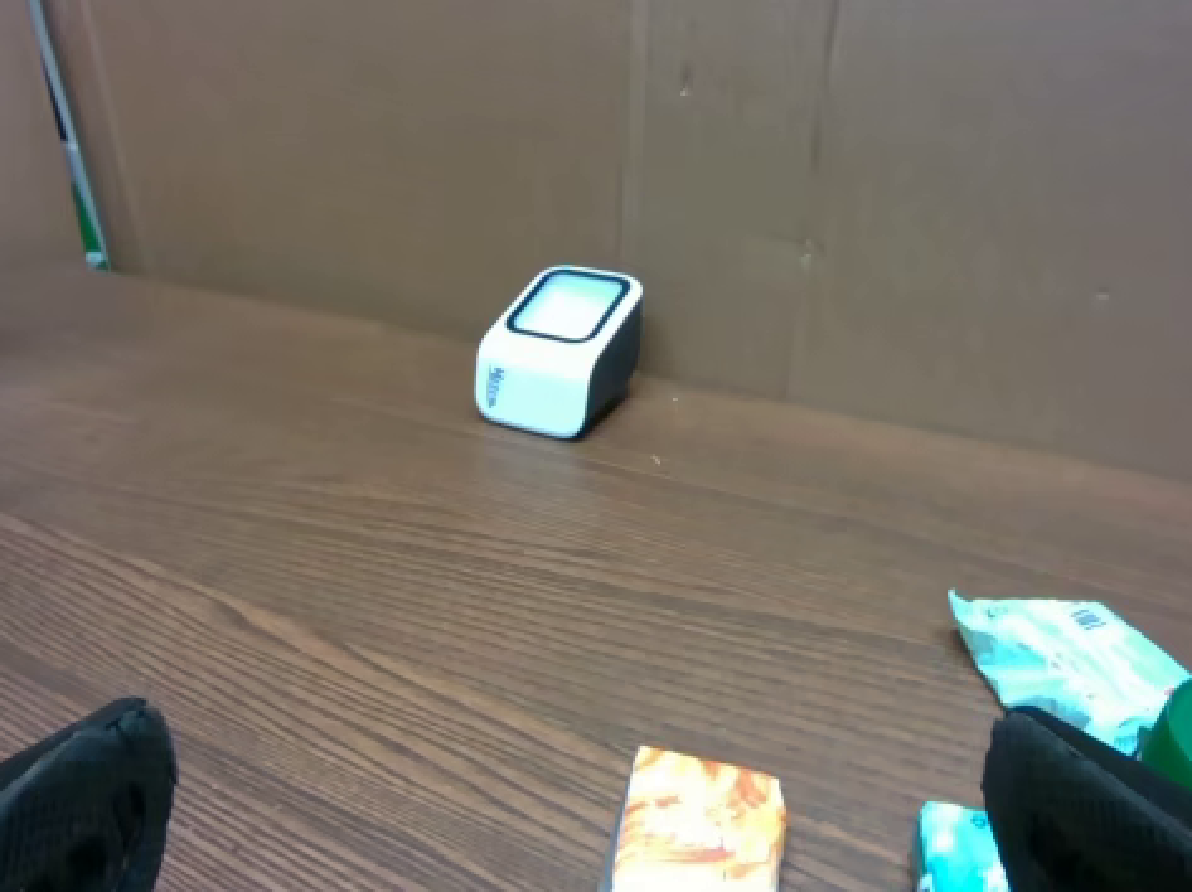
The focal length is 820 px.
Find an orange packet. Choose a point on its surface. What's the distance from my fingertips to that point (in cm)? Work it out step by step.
Where the fingertips would meet: pixel (595, 745), depth ≈ 9.5 cm
Orange packet: pixel (701, 812), depth ≈ 26.8 cm
Ahead = object depth − fingertip depth = 26.8 − 9.5 = 17.3 cm
Right of the fingertips ≈ 3.4 cm
Down from the fingertips ≈ 8.6 cm
Straight-line distance = √(ahead² + right² + down²) = √(17.3² + 3.4² + 8.6²) = 19.6 cm
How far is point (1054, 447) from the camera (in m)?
0.562
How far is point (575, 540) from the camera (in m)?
0.459
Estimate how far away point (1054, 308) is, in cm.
52.9
